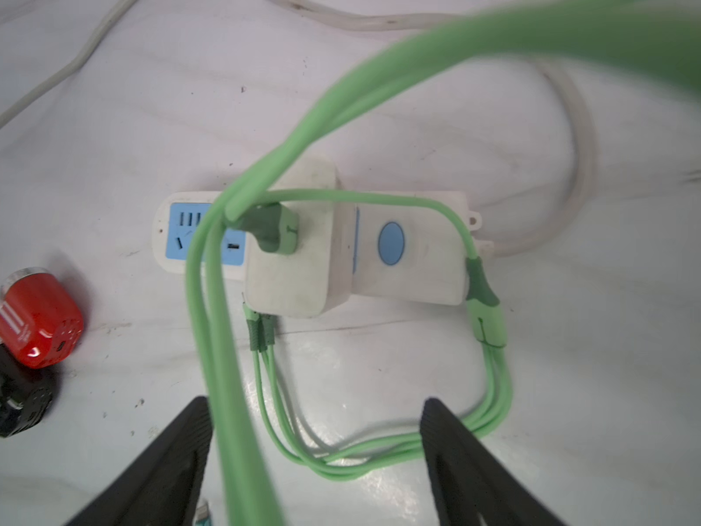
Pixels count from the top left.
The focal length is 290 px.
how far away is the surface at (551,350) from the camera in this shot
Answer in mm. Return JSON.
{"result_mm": 161}
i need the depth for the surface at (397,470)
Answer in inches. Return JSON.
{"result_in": 6.8}
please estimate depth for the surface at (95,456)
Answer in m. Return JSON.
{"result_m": 0.209}
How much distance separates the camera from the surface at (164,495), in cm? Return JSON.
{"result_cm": 6.7}
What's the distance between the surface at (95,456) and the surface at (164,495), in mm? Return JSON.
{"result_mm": 226}
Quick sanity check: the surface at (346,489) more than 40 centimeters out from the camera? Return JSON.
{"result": false}
